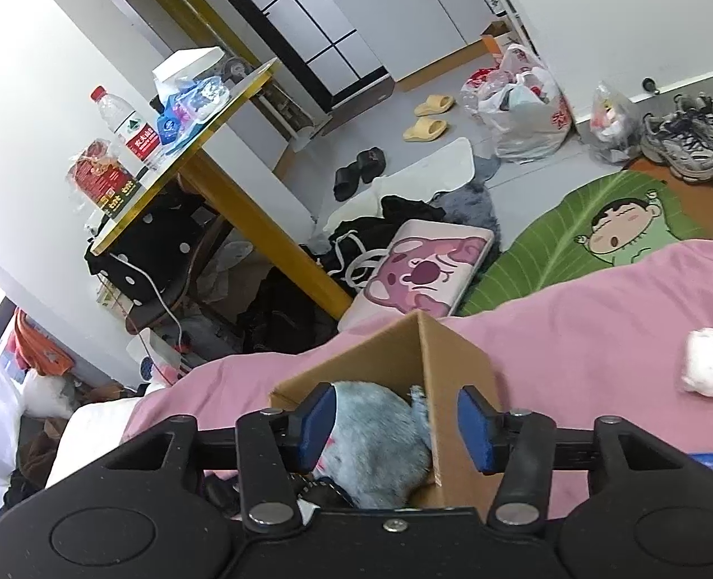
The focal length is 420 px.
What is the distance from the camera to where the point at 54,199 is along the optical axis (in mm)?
1144

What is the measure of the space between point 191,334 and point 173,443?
1.299 metres

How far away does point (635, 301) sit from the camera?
0.257 m

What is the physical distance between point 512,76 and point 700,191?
0.635m

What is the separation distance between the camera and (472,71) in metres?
1.828

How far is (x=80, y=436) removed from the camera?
864mm

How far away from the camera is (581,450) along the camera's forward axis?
80 mm

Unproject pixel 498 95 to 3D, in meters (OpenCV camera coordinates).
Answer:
(0.392, -0.553, 1.046)

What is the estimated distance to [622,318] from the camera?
0.843 ft

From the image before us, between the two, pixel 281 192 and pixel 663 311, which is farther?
pixel 281 192

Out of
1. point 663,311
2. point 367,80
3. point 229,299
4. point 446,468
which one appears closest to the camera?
point 446,468

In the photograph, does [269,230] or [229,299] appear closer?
[269,230]

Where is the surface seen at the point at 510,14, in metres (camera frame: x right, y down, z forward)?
(0.458, -0.867, 1.037)

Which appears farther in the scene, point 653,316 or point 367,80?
point 367,80

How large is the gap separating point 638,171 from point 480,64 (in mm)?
1300

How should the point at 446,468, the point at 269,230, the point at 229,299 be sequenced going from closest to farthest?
the point at 446,468 → the point at 269,230 → the point at 229,299

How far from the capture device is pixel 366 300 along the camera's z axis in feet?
3.432

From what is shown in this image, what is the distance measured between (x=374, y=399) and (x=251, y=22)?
9.671 ft

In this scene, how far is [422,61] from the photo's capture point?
2.064 metres

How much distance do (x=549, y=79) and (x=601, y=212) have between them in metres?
0.438

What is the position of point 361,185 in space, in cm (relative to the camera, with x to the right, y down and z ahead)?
(1.7, -44.3, 175.4)

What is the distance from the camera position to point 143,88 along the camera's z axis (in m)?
1.197

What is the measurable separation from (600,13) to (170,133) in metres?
1.051
